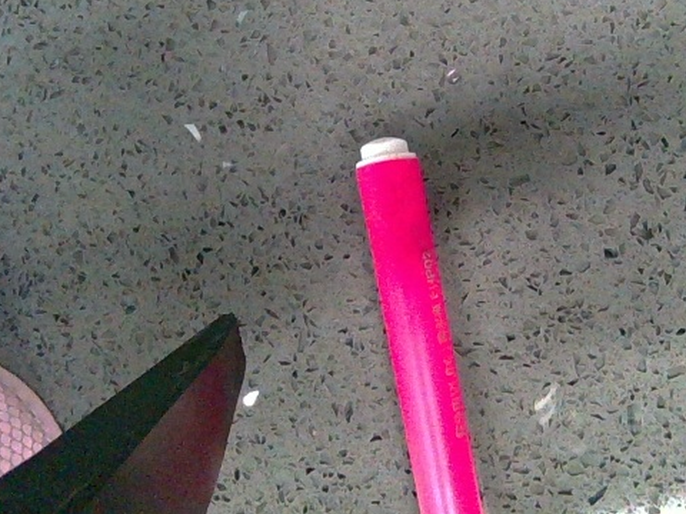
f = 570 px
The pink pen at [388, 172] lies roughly 5 centimetres from the fingertips.
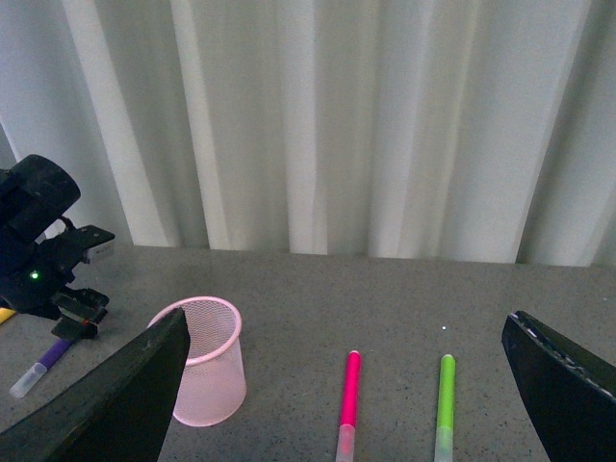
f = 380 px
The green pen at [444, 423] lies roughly 34 centimetres from the fingertips.
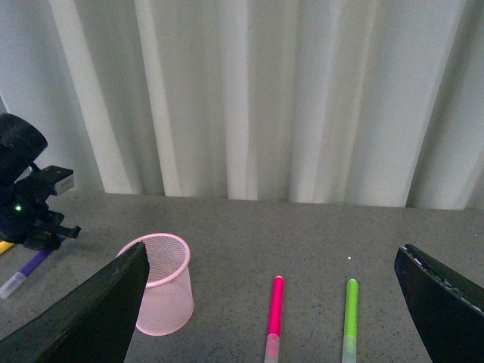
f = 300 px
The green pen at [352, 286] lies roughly 38 centimetres from the fingertips.
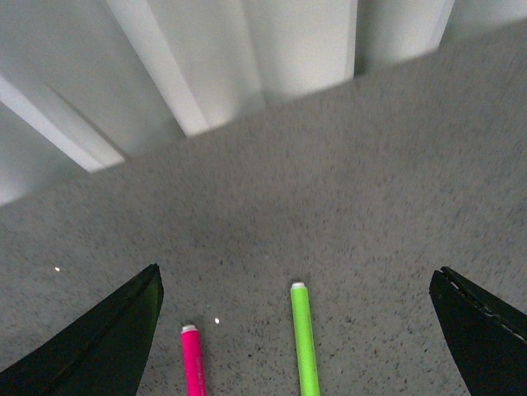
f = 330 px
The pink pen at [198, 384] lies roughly 24 centimetres from the fingertips.
